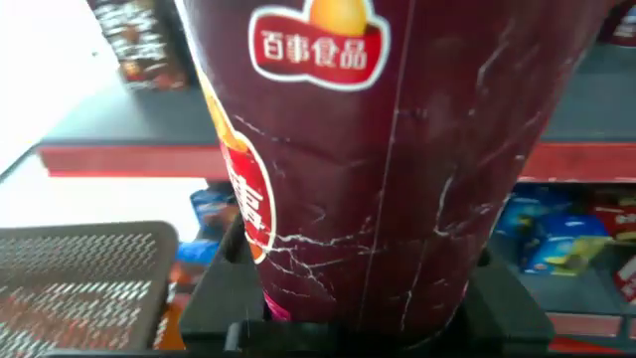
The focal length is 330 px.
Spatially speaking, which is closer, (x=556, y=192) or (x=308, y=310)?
(x=308, y=310)

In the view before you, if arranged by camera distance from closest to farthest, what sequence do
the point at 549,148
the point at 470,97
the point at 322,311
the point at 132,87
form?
the point at 470,97, the point at 322,311, the point at 549,148, the point at 132,87

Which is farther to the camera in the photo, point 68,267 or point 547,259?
point 547,259

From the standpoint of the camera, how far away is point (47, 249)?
354 millimetres

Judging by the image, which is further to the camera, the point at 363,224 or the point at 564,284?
the point at 564,284

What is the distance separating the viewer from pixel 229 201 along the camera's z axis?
0.71m

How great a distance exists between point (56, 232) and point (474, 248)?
42.1cm

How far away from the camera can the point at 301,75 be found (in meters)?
0.04

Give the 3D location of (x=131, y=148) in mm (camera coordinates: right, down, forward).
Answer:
(-212, -40, 369)

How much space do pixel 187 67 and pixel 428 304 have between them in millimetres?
450

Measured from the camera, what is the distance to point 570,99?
36.3 centimetres

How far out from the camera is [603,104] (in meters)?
0.35

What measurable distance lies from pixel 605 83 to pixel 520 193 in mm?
285

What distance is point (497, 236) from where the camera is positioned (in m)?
0.71

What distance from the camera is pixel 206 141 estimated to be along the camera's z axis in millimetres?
360

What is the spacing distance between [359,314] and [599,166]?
0.38 metres

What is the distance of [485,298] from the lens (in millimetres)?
75

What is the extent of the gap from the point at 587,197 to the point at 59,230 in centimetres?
82.1

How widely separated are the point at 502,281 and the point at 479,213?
0.123ft

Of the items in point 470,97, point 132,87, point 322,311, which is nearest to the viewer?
point 470,97

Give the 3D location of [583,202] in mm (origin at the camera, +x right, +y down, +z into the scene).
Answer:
(490, 34, 597)

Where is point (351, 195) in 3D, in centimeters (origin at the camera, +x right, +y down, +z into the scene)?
(0.5, 0.2, 4.8)

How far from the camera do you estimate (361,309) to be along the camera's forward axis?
65mm
